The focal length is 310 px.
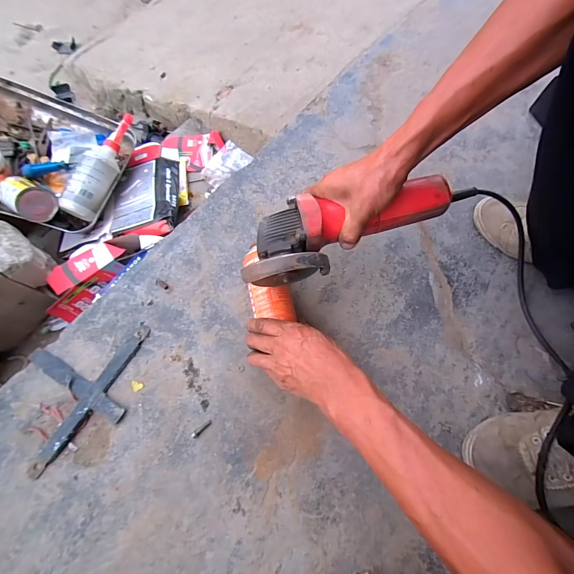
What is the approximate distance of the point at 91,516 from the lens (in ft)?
1.29

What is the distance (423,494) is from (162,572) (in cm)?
34.0

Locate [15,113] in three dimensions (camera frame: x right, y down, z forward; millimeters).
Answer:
(-596, -381, 674)

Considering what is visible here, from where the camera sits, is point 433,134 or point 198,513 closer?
point 433,134

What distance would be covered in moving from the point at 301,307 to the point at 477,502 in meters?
0.31

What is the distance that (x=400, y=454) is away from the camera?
275mm

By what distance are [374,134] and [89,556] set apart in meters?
0.80

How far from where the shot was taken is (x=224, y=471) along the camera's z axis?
1.343 ft

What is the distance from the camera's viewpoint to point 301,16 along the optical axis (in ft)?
2.86

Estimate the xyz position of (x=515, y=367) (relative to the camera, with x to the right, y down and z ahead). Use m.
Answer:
(0.330, 0.115, 0.442)

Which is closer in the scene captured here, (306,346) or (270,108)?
(306,346)

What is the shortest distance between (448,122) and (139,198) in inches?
23.37

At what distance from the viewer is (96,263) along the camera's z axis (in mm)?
568

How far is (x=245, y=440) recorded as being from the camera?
0.42 metres

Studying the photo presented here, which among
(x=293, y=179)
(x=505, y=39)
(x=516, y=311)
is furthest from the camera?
(x=293, y=179)

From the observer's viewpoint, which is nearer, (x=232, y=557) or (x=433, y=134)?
(x=433, y=134)

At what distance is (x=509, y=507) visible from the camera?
24.0 cm

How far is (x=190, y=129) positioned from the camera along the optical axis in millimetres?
783

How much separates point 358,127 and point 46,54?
57.02 inches

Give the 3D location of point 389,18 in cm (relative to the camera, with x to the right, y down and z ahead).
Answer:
(24.9, -65.2, 74.4)

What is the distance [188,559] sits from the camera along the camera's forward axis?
0.38m

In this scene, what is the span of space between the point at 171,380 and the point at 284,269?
0.25 metres

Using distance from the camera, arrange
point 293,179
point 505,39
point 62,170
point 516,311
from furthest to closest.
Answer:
point 62,170, point 293,179, point 516,311, point 505,39
